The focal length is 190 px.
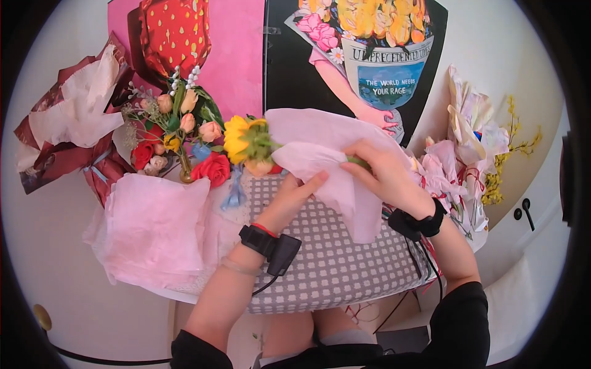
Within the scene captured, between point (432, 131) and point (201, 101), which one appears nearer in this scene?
point (201, 101)

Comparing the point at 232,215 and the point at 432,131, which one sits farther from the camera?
the point at 432,131

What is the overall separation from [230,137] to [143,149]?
0.269m

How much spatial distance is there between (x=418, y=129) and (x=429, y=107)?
0.282 ft

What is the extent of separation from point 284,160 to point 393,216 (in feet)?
0.657

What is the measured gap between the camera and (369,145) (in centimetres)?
24.8

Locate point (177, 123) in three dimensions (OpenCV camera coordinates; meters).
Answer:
(-0.198, -0.101, 0.287)

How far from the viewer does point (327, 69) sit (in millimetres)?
365

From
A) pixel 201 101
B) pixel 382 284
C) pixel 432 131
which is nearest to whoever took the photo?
pixel 382 284

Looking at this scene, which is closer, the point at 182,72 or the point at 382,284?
the point at 382,284

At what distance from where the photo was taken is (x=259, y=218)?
303mm

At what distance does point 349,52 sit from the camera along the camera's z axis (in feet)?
1.091

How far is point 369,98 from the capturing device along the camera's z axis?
0.418 metres

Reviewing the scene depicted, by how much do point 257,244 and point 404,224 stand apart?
23.6 cm

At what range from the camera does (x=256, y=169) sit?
307 millimetres

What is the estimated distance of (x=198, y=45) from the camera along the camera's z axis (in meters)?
0.305

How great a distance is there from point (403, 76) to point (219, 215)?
0.564m

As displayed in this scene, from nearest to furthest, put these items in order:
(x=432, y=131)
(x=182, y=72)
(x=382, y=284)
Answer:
(x=382, y=284) → (x=182, y=72) → (x=432, y=131)

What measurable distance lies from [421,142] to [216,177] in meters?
0.646

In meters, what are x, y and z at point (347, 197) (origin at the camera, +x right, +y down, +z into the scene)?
(0.089, 0.027, 0.273)

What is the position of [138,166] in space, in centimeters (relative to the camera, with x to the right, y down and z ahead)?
(-38.0, -3.4, 37.0)

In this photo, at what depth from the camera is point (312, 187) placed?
0.956 feet

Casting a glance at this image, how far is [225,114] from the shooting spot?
0.440m
